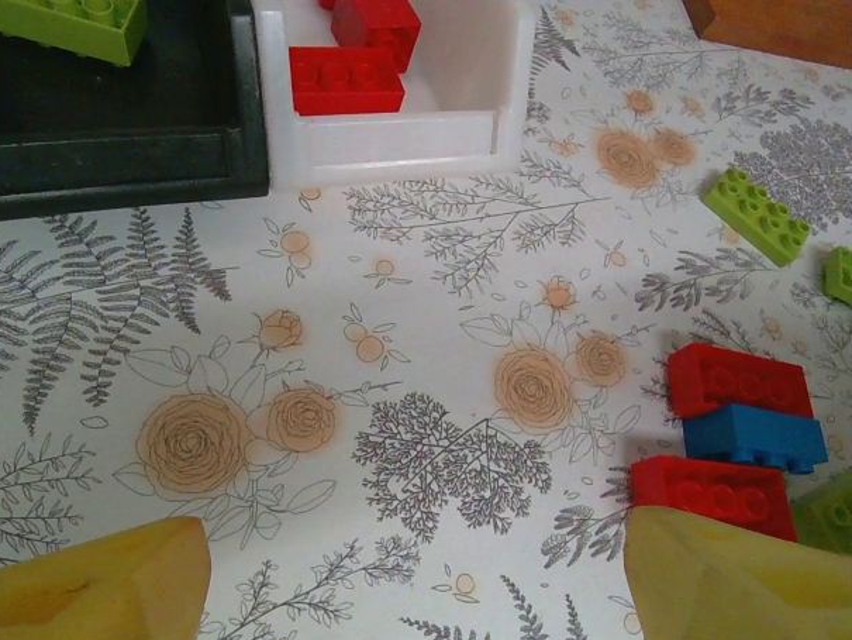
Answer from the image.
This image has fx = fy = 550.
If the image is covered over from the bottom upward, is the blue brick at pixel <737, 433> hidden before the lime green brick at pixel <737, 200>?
yes

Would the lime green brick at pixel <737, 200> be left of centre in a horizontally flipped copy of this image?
yes

